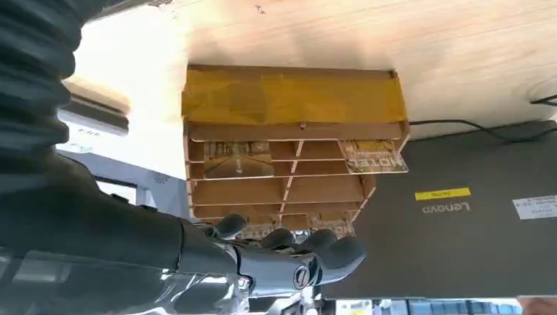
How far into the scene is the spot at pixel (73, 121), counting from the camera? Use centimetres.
Looks like 31.6 cm.

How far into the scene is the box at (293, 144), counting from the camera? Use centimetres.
Looks like 30.7 cm.

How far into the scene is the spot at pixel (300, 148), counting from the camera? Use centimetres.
Looks like 29.3 cm.

